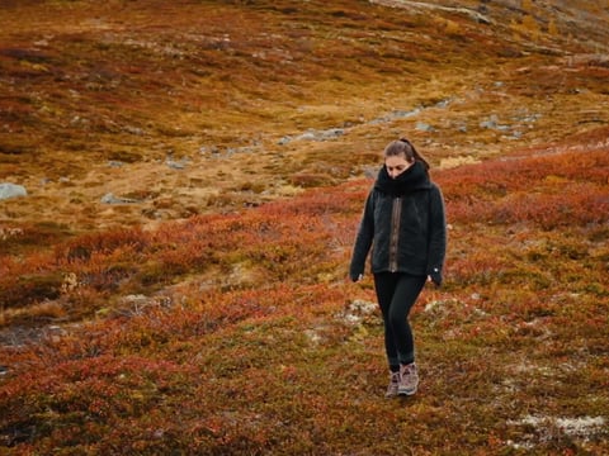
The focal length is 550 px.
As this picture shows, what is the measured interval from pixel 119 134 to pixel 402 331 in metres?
40.3

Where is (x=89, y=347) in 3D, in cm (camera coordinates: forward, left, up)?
(1177, 445, -249)

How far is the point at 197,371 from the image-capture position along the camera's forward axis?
9.84m

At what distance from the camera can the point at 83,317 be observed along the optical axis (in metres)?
14.5

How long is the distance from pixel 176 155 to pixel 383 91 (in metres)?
37.3

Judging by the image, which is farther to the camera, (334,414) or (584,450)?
(334,414)

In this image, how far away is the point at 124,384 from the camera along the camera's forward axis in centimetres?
927

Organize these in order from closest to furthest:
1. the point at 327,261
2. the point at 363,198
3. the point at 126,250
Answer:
the point at 327,261
the point at 126,250
the point at 363,198

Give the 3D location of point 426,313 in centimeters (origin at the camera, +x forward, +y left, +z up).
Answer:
(1128, -255, -178)

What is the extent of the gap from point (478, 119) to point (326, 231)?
38955 mm

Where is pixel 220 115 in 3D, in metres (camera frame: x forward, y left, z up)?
(53.03, 7.98, 10.69)

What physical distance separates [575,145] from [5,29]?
7706cm

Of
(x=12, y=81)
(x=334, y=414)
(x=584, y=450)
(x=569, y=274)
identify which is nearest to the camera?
(x=584, y=450)

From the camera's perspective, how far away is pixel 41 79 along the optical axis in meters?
53.3

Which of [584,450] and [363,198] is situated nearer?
[584,450]

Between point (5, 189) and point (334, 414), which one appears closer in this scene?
point (334, 414)

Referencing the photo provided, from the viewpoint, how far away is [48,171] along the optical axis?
114ft

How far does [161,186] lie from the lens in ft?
103

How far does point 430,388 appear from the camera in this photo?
336 inches

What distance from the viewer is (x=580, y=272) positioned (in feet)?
41.3

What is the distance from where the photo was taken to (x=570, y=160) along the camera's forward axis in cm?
2415

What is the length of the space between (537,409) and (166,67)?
63647 millimetres

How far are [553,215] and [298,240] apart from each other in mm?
8062
